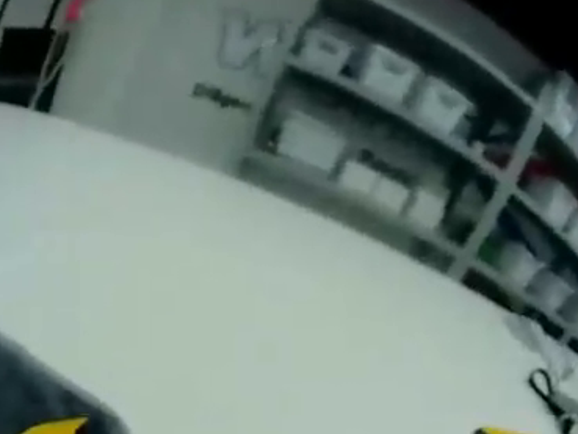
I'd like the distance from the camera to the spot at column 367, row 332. The camera is 346 millimeters from the spot at column 367, row 332.
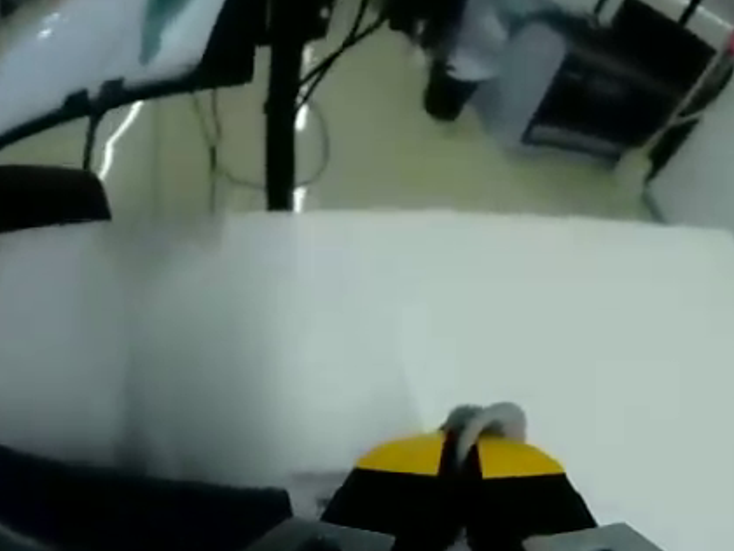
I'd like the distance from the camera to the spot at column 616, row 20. The camera is 2171 millimeters from the spot at column 616, row 20.
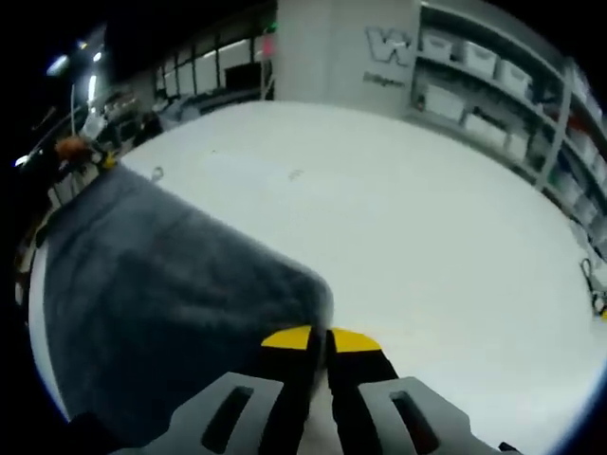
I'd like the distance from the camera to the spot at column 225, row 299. The camera is 123 millimeters from the spot at column 225, row 299.
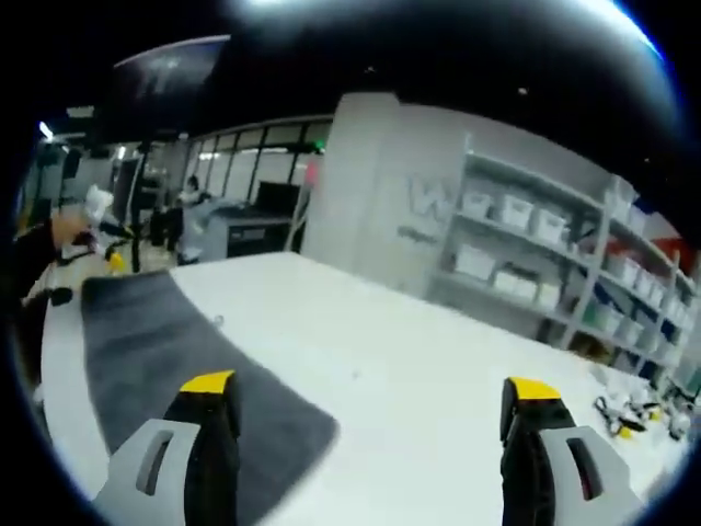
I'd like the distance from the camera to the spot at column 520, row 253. The camera is 2110 millimeters from the spot at column 520, row 253.
